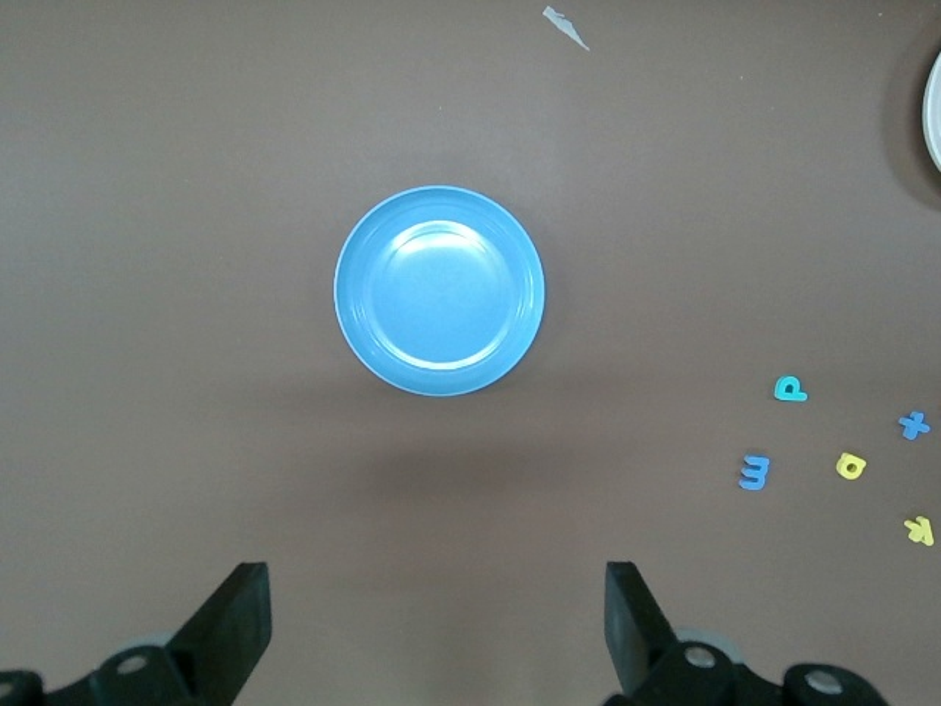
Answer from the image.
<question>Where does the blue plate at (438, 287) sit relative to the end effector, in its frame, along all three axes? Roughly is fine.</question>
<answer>You'd move 3 cm to the left, 10 cm up and 40 cm forward.</answer>
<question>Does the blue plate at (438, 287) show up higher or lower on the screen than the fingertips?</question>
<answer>The blue plate at (438, 287) is higher in the picture.</answer>
